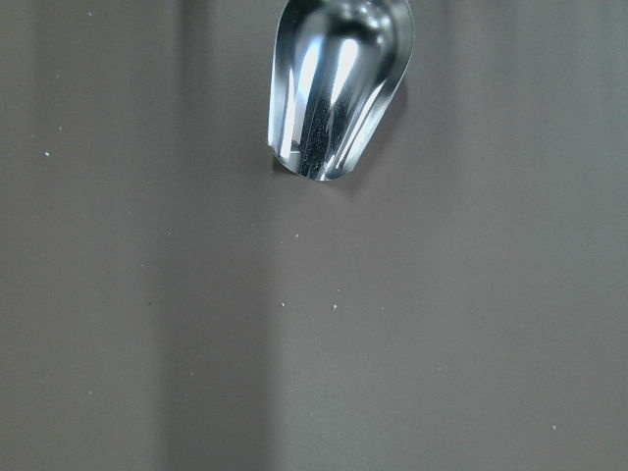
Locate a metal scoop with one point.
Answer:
(338, 84)
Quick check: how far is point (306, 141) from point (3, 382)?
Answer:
Roughly 311 millimetres
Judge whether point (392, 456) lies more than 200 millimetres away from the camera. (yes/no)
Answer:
Yes
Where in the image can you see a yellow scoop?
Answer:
No yellow scoop in view, so I can't say.
